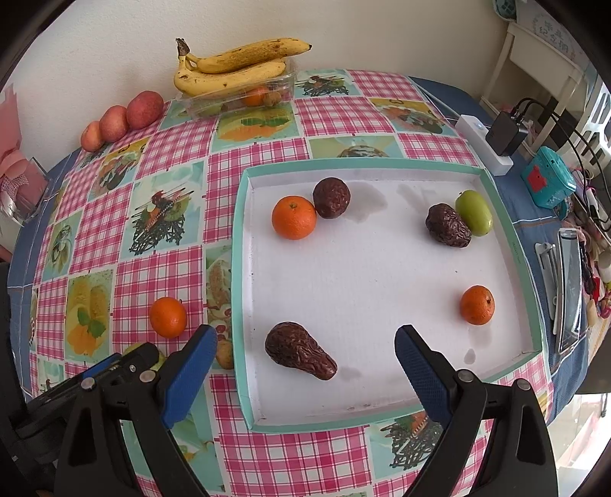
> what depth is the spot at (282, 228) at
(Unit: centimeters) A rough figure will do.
19 cm
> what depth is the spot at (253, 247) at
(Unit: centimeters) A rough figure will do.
21 cm
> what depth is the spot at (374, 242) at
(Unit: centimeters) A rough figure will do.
21 cm
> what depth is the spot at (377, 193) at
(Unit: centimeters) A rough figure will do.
23 cm
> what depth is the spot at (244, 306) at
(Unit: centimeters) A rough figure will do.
18 cm
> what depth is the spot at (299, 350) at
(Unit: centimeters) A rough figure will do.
15 cm
